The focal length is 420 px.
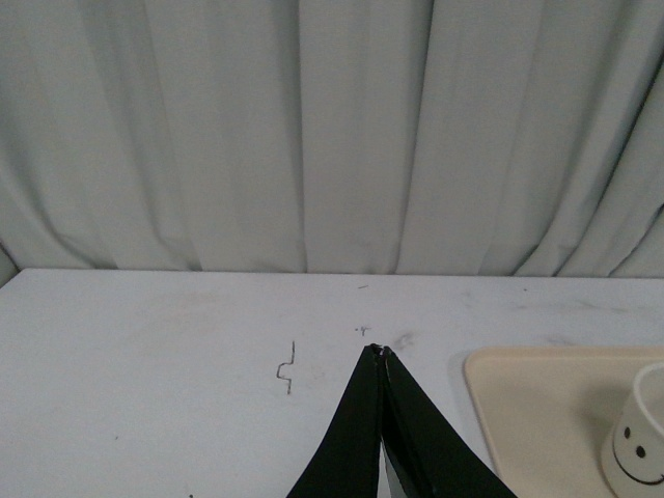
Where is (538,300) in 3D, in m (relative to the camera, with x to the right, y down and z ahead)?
(0.260, 0.057, 0.516)

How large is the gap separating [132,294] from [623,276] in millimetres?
654

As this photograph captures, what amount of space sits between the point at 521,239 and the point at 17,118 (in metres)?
0.590

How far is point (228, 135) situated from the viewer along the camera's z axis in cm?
43.1

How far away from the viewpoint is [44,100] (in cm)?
41.6

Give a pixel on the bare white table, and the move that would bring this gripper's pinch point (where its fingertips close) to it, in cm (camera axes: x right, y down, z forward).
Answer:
[156,341], offset (-20.2, 7.4, 35.2)

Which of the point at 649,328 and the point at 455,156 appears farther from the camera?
the point at 649,328

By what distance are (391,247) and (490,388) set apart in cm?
20.3

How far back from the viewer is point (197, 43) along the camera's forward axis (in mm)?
379

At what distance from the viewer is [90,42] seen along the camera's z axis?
1.232 ft

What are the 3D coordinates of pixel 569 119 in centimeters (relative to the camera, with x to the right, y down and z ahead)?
(24.5, -14.0, 42.4)

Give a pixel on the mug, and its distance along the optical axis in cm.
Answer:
(638, 437), 28.0 cm

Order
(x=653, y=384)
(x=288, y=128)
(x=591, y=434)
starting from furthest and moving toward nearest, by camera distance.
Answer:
(x=288, y=128)
(x=591, y=434)
(x=653, y=384)

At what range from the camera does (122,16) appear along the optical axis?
374mm

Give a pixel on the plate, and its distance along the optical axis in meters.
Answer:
(519, 406), 0.377 meters

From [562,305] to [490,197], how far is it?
170 mm

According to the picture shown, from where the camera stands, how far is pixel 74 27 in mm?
369

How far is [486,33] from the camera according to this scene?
1.197ft

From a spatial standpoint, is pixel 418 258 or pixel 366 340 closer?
pixel 366 340

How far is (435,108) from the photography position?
1.321ft
